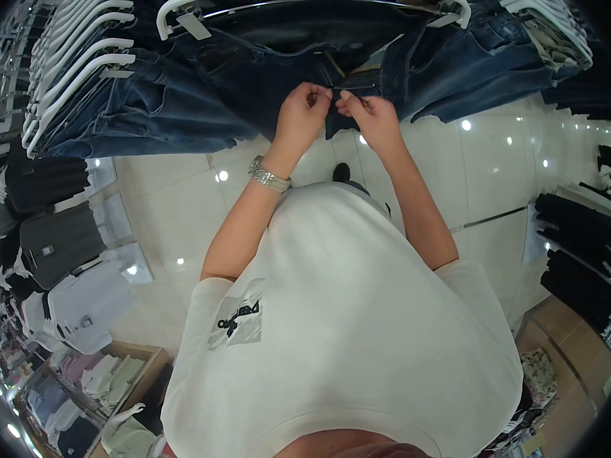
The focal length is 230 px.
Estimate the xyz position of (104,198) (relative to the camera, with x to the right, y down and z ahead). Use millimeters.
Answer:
(-1787, -269, 1500)

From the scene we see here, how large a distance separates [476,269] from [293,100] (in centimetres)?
40.6

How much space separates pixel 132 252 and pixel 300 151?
6.762 ft

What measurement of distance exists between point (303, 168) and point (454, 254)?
128.0 cm

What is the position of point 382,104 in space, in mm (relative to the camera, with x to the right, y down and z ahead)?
(113, -179, 289)

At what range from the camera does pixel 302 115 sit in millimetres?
315

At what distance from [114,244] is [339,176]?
82.45 inches

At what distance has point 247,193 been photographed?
1.160 ft

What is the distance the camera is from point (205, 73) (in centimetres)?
27.2

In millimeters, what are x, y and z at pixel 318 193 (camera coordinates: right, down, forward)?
(22, -61, 396)

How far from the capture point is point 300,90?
318mm

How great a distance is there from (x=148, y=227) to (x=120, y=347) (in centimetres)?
160.8

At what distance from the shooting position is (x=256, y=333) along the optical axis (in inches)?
8.52

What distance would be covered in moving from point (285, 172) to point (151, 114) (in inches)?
11.78

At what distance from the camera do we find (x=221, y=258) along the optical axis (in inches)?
14.19

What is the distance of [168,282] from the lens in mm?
1738

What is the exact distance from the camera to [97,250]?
1200 mm

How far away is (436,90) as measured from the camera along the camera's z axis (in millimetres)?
520
